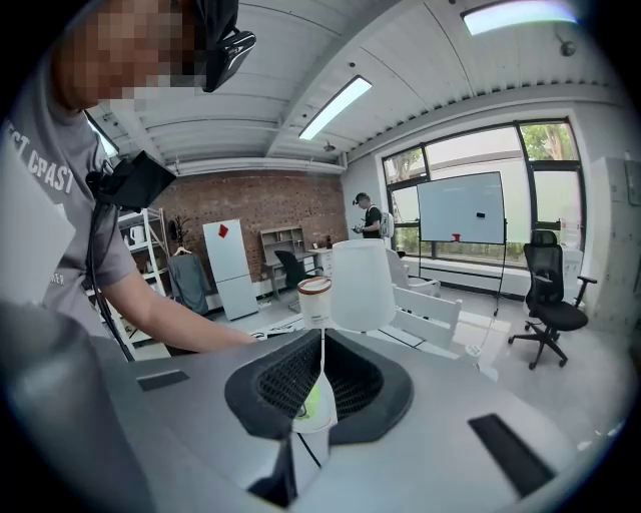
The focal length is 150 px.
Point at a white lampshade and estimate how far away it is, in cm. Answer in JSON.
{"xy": [362, 282], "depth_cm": 28.1}
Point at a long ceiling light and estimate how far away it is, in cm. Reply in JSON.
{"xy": [316, 123], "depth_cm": 153.6}
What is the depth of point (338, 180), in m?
3.696
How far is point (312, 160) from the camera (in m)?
3.304
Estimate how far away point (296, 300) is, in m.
2.684
